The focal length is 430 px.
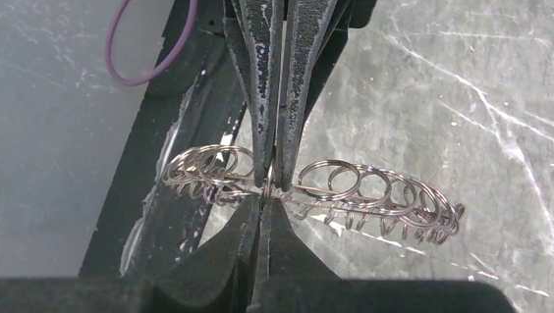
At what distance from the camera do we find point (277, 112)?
13.1 centimetres

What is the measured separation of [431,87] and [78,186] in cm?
39.7

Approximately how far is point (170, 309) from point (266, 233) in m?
0.069

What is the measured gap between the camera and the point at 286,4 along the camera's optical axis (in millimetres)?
128

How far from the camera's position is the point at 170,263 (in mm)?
443

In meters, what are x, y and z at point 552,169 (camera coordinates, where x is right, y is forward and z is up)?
(0.245, 0.376, -0.011)

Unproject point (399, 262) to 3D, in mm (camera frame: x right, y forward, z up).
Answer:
(113, 392, -98)

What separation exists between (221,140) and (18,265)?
27.7 cm

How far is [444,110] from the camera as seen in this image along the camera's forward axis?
1.338 ft

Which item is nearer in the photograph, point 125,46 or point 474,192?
point 474,192

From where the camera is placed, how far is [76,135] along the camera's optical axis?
0.497 meters

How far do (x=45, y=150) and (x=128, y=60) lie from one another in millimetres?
146

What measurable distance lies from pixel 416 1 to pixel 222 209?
29.3cm

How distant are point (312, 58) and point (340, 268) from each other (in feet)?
1.022

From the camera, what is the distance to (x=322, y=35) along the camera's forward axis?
127 millimetres

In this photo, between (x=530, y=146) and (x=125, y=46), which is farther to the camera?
(x=125, y=46)

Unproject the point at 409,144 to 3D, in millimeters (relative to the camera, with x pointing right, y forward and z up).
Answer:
(127, 410, 11)

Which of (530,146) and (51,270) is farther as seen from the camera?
(51,270)

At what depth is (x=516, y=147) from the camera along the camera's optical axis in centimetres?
38.6

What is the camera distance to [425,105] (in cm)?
41.3

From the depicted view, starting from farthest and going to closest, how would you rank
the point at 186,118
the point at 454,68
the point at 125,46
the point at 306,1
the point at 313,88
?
the point at 125,46
the point at 186,118
the point at 454,68
the point at 313,88
the point at 306,1

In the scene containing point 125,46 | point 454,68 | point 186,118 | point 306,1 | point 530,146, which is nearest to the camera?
point 306,1

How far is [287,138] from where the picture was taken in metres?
0.132
